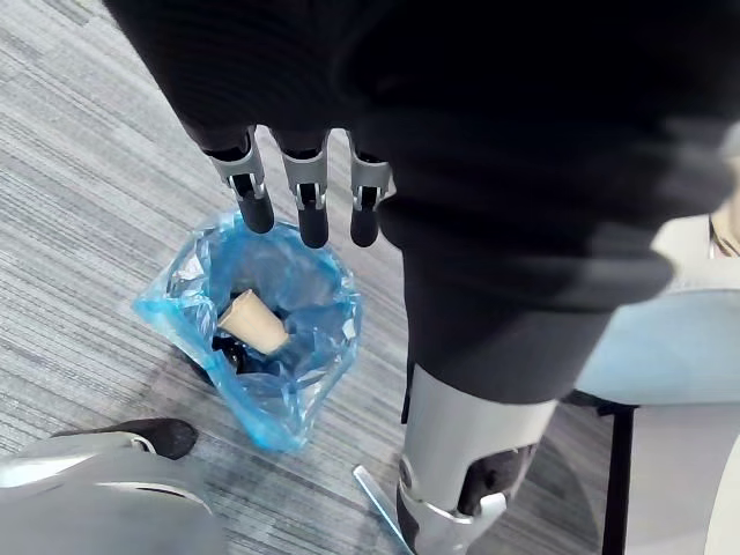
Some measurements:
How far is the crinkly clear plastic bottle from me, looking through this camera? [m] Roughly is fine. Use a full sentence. I can't tell, because I don't see any crinkly clear plastic bottle.
Estimate how far the spot at pixel (106,230) lies from the spot at pixel (176,52) in the physical scene. [m] Roughly is fine. Use a full sentence. The spot at pixel (176,52) and the spot at pixel (106,230) sit about 0.70 meters from each other.
Find a crinkled blue bag and give the pixel. (306,398)
